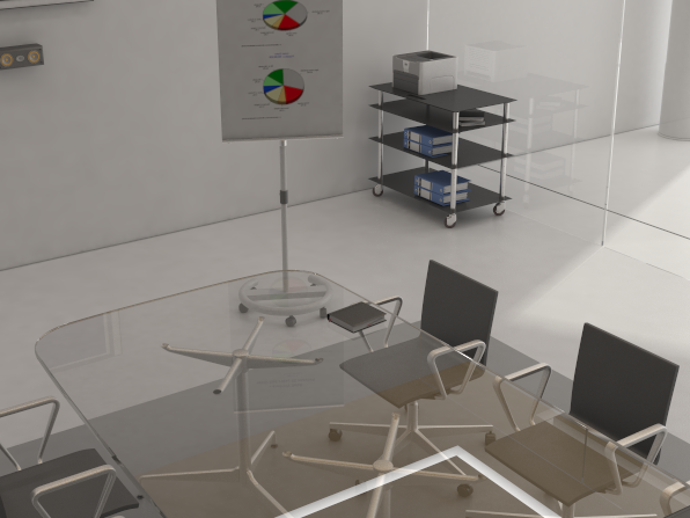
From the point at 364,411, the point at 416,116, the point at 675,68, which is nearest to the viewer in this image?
the point at 364,411

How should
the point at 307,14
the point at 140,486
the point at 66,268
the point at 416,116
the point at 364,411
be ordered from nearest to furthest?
1. the point at 140,486
2. the point at 364,411
3. the point at 307,14
4. the point at 66,268
5. the point at 416,116

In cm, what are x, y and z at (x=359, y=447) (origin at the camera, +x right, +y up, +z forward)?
(4, -60, 331)

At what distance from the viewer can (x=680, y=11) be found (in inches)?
236

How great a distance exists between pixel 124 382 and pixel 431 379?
1.10 meters

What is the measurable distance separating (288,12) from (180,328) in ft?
6.62

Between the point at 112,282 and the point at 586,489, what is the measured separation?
393cm

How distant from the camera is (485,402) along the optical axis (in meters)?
3.57

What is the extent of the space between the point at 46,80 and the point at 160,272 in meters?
1.40

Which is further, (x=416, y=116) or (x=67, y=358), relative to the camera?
(x=416, y=116)

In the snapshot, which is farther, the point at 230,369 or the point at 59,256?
the point at 59,256

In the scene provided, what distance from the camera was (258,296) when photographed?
4388 mm

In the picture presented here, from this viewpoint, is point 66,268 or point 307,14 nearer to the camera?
point 307,14

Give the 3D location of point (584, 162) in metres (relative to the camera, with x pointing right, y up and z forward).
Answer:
(1.58, 0.64, 6.87)

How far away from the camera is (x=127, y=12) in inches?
254

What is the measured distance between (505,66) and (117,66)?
8.90 ft

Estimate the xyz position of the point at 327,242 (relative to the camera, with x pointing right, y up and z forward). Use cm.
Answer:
(-12, 11, 698)

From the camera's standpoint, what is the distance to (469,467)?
321 centimetres

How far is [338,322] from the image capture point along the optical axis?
13.5 feet

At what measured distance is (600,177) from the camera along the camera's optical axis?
678 cm

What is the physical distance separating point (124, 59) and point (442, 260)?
244 cm

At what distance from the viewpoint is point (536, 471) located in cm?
320

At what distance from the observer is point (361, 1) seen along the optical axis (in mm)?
7471
